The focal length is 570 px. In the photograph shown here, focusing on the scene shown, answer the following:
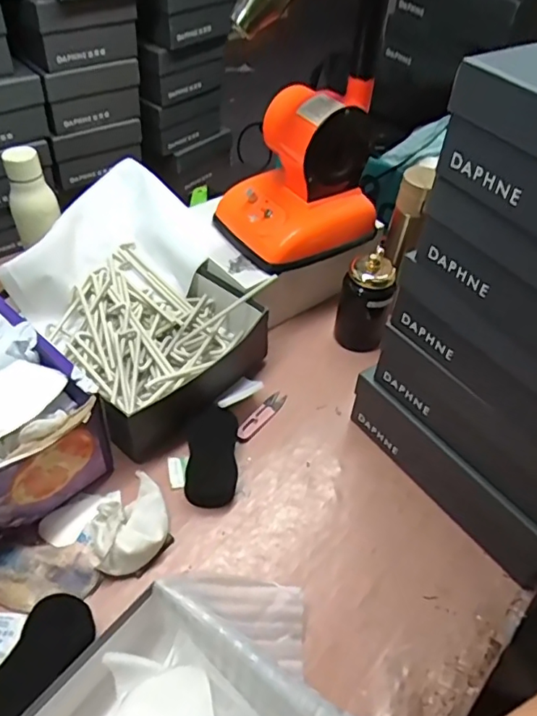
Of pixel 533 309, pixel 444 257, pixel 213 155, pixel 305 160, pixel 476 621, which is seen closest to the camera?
pixel 533 309

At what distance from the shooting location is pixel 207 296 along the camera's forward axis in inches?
33.39

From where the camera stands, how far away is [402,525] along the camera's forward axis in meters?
0.687

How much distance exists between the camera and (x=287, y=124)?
2.602 ft

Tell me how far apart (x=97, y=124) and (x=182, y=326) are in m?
0.391

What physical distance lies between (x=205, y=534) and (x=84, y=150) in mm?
659

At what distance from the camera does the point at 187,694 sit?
504 mm

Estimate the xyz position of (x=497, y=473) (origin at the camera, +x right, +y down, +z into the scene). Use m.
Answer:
(0.242, 0.122, 0.600)

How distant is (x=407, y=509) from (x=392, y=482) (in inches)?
1.54

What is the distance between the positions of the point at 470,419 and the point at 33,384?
47.2 cm

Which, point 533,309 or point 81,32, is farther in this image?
point 81,32

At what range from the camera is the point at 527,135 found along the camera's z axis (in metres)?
0.403

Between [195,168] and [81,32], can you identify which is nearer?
[81,32]

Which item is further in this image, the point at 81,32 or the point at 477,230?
the point at 81,32

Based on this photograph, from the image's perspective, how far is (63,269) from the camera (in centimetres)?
81.5

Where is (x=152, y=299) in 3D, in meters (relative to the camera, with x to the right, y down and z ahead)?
(-0.172, -0.087, 0.842)

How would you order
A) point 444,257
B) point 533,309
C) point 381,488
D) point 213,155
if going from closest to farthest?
point 533,309
point 444,257
point 381,488
point 213,155

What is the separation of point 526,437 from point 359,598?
0.252 metres

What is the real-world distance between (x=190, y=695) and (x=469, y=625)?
0.303 m

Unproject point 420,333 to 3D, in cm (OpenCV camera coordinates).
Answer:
(16.3, -2.7, 60.9)

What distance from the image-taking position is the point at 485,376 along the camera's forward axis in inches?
21.81

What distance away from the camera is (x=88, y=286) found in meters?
0.838

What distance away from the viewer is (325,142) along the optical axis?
2.556 feet
